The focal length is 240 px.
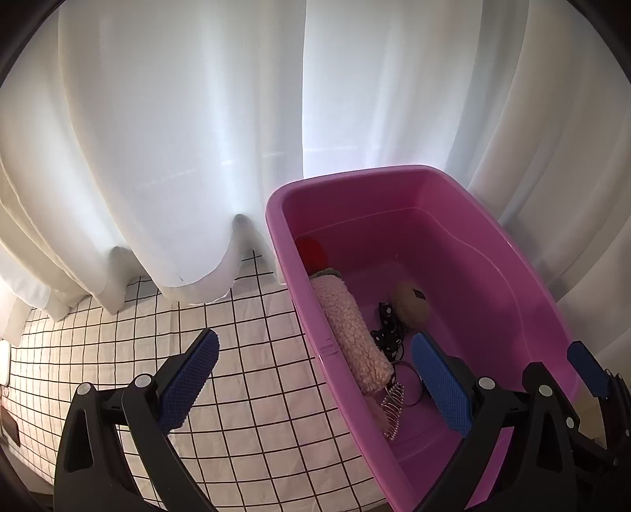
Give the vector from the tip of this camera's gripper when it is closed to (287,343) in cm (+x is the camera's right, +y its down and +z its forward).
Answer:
(-4.1, 8.3, 20.7)

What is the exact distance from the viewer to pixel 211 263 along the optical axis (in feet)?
1.000

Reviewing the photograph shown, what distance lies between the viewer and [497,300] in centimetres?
23.6

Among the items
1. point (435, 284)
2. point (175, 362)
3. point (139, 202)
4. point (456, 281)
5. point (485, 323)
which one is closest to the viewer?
point (175, 362)

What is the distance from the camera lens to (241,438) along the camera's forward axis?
0.250 metres

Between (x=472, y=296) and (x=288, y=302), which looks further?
(x=288, y=302)

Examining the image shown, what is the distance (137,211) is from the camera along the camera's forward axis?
0.618ft

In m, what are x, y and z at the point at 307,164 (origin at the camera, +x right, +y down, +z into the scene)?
(-0.011, -0.123, 0.285)

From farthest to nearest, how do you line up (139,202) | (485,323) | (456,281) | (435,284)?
(435,284), (456,281), (485,323), (139,202)

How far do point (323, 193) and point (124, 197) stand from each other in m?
0.208

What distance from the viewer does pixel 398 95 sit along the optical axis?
21.4cm

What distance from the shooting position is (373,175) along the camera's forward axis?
25.8 centimetres

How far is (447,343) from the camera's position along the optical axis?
32.8cm

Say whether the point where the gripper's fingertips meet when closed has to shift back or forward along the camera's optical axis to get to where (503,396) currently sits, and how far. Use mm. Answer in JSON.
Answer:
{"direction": "back", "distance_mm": 78}

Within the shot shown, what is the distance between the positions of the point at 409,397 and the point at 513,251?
239 millimetres

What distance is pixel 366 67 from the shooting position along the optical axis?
0.197 metres

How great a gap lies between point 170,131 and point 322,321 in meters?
0.212

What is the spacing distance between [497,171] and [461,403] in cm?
32.2

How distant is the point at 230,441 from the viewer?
0.246 metres

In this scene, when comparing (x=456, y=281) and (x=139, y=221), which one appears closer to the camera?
(x=139, y=221)

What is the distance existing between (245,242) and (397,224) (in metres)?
0.250

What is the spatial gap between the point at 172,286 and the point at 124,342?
170 mm

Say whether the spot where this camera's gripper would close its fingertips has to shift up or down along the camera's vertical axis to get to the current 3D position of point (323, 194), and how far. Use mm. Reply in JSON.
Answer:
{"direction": "up", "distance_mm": 108}

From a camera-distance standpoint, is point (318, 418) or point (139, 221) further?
point (318, 418)

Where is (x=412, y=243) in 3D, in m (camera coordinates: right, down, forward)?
(0.152, -0.030, 0.361)

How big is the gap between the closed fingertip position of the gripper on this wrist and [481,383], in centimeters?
9.0

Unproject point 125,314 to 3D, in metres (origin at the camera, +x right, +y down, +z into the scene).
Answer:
(-0.351, 0.095, 0.337)
